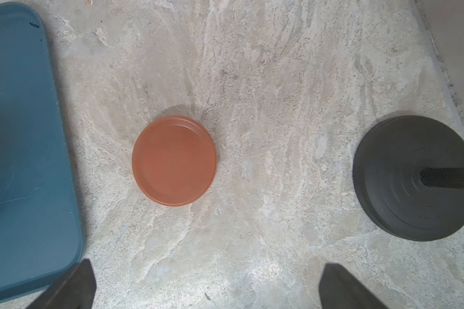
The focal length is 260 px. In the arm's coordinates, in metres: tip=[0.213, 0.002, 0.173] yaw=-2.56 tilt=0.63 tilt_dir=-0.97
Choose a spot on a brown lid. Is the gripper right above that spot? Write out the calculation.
Brown lid: at (174, 161)
Spot straight below the gripper: (210, 210)
Gap right in the picture ≈ -0.034 m
Gap up in the picture ≈ 0.045 m
Picture right, in the arm's axes = (cos(yaw), sin(yaw)) = (cos(-2.56), sin(-2.56)) = (-0.836, -0.549)
Picture up, in the arm's axes = (-sin(yaw), cos(yaw)) = (0.549, -0.836)
Move = gap right · picture right + gap up · picture up = -0.034 · (-0.836, -0.549) + 0.045 · (0.549, -0.836) = (0.053, -0.019) m
Target = tip + move = (0.213, 0.002) + (0.053, -0.019) = (0.266, -0.017) m
Distance to move = √(0.053² + (-0.019)²) = 0.056 m
Lined up (within 0.02 m)? 0.056 ≥ 0.02, so no
